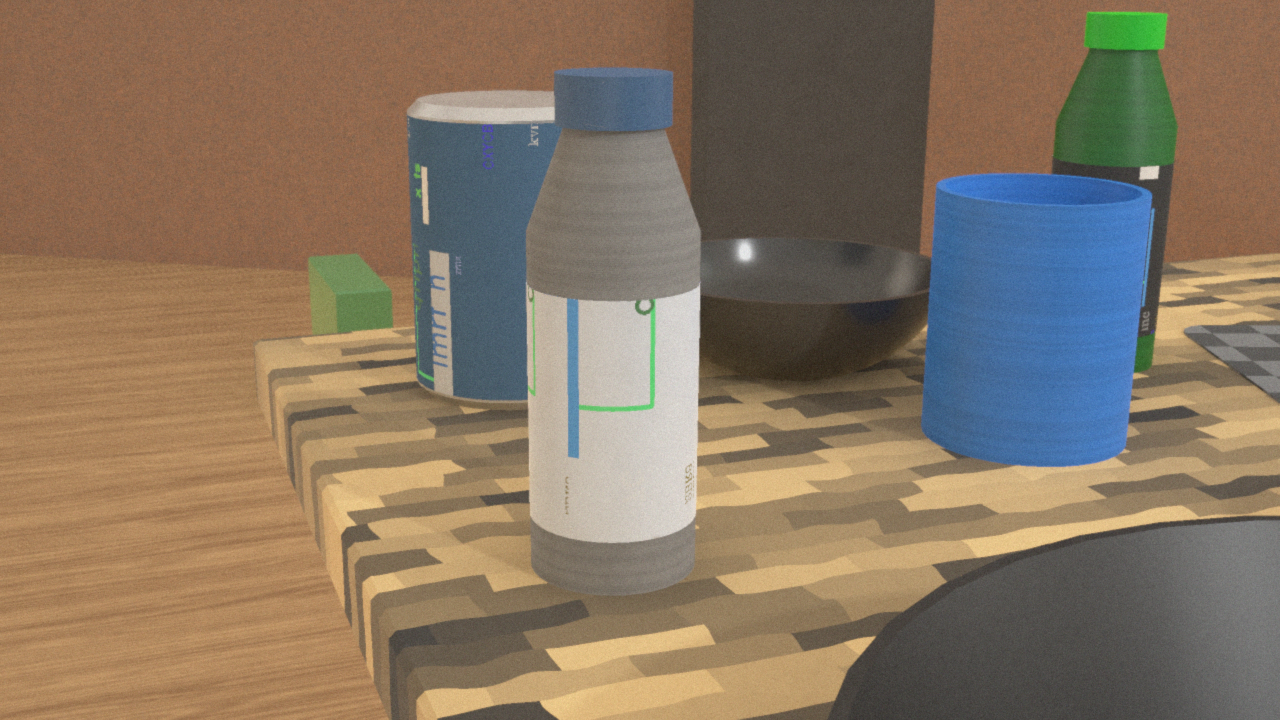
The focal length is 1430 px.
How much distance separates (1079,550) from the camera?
0.296 meters

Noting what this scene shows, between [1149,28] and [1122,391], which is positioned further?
[1149,28]

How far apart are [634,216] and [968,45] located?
2874 millimetres

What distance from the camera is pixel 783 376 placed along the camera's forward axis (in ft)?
1.823

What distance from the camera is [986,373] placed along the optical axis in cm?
47.0

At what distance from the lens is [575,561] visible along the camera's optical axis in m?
0.375

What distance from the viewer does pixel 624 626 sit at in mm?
358

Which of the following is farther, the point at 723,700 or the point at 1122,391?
the point at 1122,391

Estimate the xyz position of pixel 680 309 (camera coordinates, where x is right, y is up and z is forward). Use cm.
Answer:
(1.0, 1.3, 36.2)

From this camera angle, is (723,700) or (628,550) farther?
(628,550)

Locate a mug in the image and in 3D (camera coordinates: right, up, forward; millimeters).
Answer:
[1034, 317], at (126, 14, 459)

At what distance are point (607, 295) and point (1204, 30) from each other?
292.8cm

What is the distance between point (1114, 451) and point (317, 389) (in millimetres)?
292

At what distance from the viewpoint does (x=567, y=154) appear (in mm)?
357

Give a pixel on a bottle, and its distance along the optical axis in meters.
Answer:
(613, 342), 0.356 meters

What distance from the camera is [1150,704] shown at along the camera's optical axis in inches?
11.52

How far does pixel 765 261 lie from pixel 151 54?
10.473ft

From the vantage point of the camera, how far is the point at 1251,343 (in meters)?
0.620

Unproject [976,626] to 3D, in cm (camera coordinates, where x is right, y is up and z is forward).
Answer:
(6.5, -5.1, 27.5)
